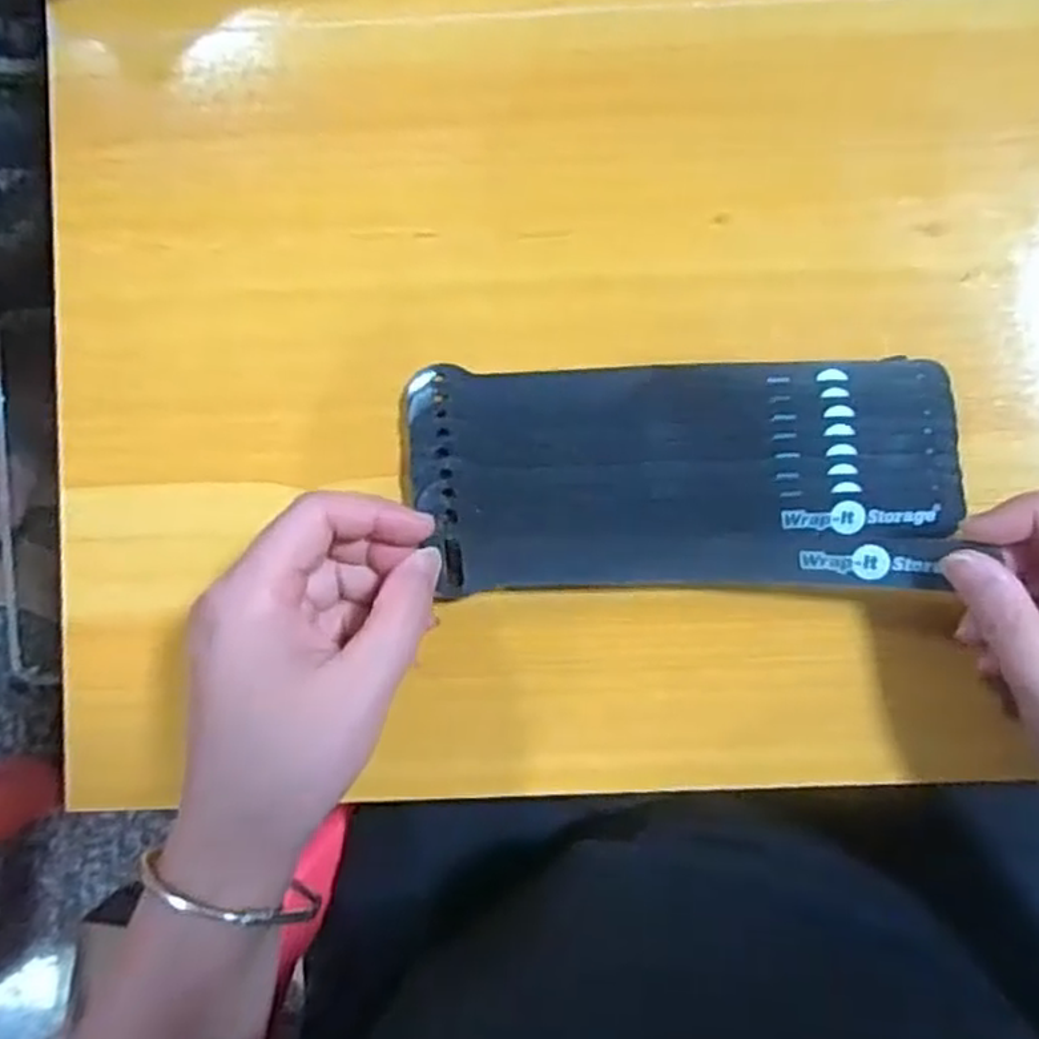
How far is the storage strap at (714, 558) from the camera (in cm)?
31.4
